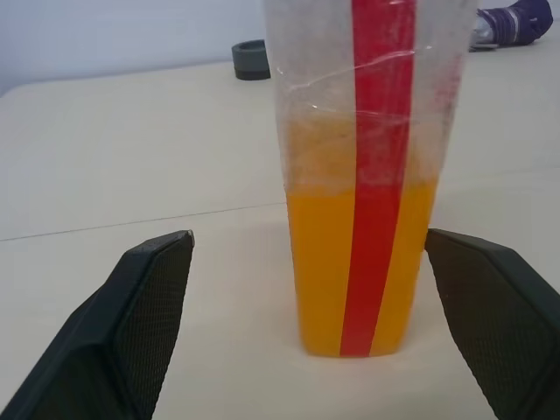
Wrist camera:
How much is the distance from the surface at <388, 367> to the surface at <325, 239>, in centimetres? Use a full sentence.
A straight line from the surface at <388, 367> to the surface at <325, 239> would be 6.7 cm long.

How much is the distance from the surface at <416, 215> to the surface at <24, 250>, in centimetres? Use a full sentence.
A straight line from the surface at <416, 215> to the surface at <24, 250> would be 24.1 cm long.

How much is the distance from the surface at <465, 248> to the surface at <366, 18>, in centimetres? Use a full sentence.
A straight line from the surface at <465, 248> to the surface at <366, 18> would be 5.6 cm long.

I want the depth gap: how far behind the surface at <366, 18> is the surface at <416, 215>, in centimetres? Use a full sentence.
Relative to the surface at <366, 18>, the surface at <416, 215> is further back by 2.5 cm.

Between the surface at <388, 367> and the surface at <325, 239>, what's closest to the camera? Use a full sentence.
Looking at the surface at <388, 367> and the surface at <325, 239>, the camera sits closer to the surface at <325, 239>.

